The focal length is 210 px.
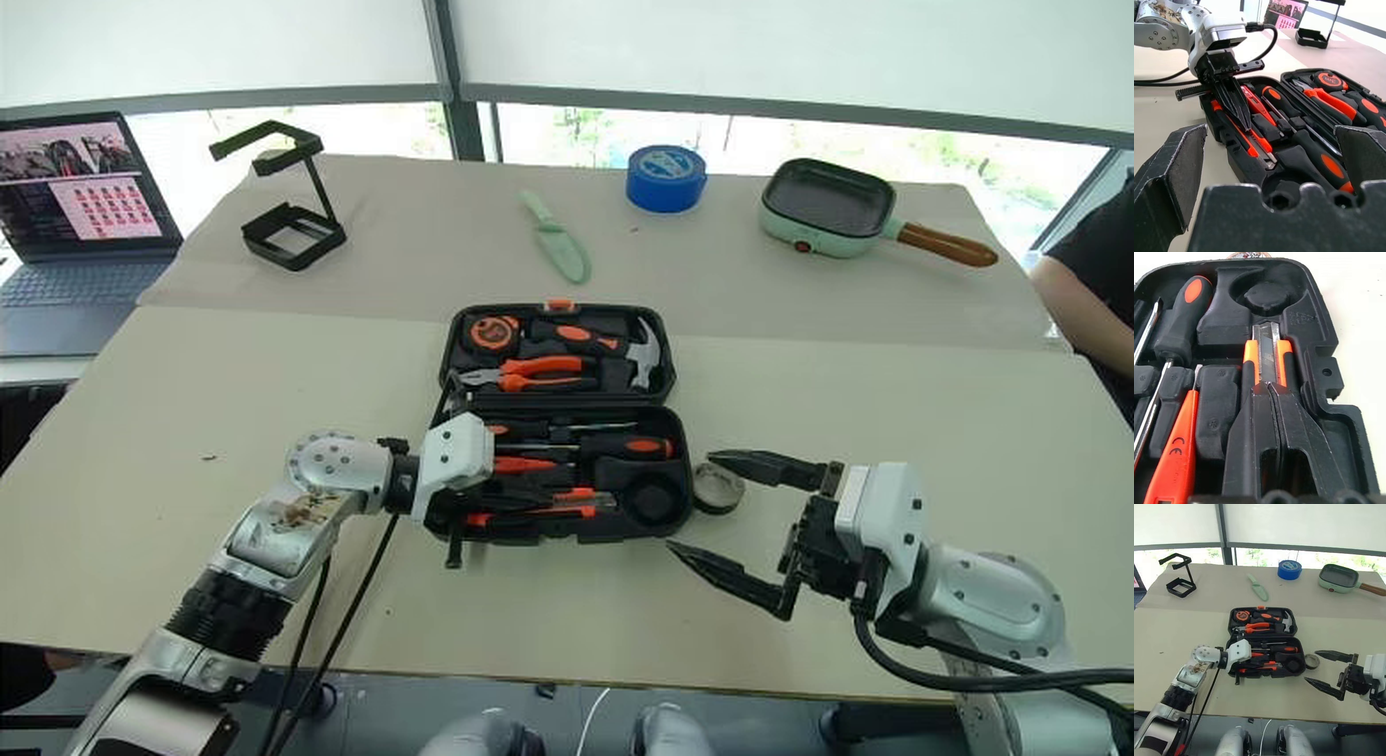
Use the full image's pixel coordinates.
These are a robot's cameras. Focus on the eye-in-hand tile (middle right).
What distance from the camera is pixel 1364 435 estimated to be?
0.086 m

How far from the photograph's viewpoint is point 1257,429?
0.062 meters

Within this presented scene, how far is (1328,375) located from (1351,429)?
0.030 meters

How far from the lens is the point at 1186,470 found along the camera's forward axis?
82 millimetres

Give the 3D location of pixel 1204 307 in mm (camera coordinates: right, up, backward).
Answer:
(-41, 51, -150)

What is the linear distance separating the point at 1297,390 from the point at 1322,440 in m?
0.047

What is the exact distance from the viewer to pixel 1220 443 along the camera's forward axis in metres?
0.091

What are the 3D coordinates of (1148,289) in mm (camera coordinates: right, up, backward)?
(-92, 74, -166)

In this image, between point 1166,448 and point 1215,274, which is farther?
point 1215,274

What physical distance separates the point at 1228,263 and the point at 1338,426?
0.512 feet

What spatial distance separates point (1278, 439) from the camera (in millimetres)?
61

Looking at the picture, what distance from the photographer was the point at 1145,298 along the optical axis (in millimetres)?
163

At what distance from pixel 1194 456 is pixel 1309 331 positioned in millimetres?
95

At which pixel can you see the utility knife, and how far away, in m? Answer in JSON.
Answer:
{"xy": [1268, 352], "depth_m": 0.126}

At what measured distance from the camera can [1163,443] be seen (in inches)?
3.68

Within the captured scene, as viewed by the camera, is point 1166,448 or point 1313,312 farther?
point 1313,312

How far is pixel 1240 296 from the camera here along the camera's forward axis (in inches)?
6.52
